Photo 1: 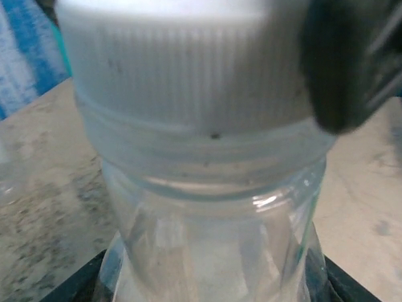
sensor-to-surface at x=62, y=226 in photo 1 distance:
0.372 meters
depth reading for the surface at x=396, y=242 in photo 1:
0.319 meters
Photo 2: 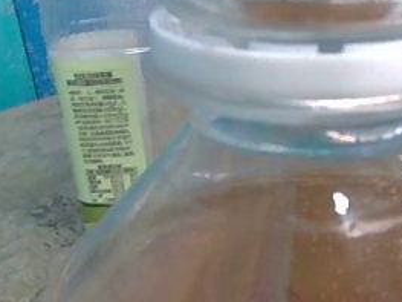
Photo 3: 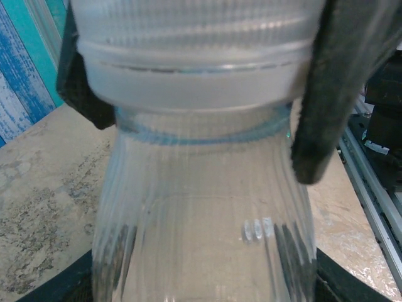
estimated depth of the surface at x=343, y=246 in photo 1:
0.321 meters
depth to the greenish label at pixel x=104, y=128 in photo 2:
0.285 meters
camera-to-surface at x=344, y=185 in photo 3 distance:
0.337 meters
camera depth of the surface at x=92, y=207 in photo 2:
0.306 meters
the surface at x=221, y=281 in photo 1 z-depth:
0.073 meters
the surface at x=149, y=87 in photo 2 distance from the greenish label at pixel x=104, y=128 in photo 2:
0.027 meters
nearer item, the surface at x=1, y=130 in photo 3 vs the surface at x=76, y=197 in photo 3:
the surface at x=76, y=197 in photo 3
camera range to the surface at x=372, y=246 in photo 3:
0.263 meters
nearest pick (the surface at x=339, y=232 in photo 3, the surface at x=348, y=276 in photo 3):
the surface at x=348, y=276 in photo 3
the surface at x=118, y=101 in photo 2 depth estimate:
0.280 meters
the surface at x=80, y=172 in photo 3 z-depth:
0.440 meters
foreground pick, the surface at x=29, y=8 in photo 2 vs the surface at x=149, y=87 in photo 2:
the surface at x=149, y=87 in photo 2
